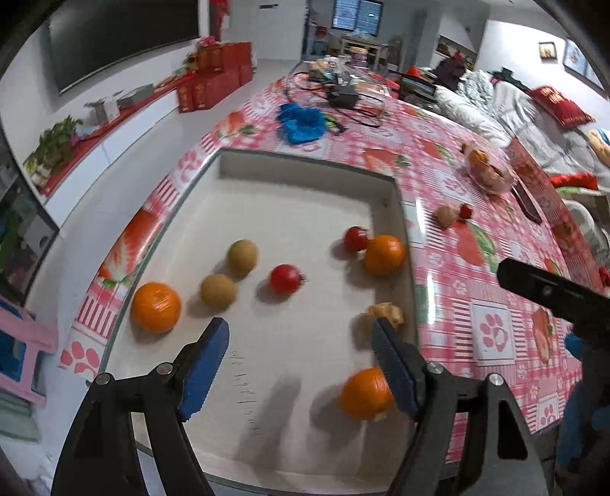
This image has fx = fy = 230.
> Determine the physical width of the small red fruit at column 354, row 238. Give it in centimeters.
2.2
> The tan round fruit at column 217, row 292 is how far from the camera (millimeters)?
159
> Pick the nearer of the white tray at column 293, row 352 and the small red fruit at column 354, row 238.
white tray
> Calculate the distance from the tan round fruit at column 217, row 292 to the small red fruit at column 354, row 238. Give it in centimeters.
12.1
